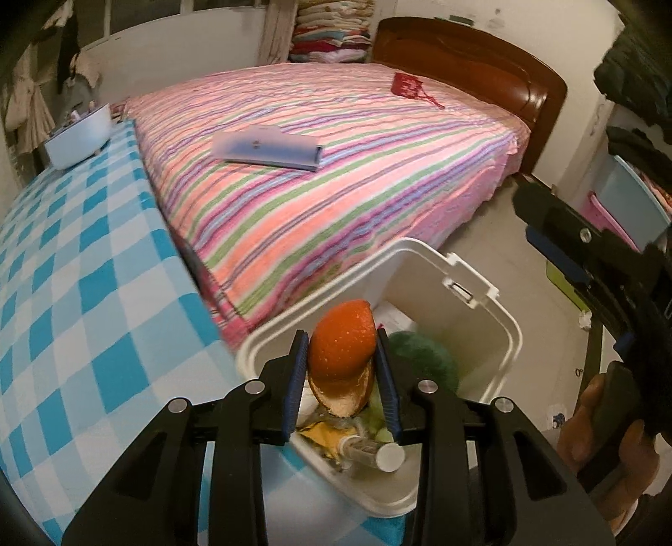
the point at (353, 358) depth (from camera) (cm): 10.0
the pale blue case near (269, 148) depth (from camera) (cm): 29.2
the point at (529, 215) depth (from camera) (cm): 8.5
the point at (512, 411) depth (from camera) (cm): 5.6
the point at (509, 126) depth (from camera) (cm): 97.8
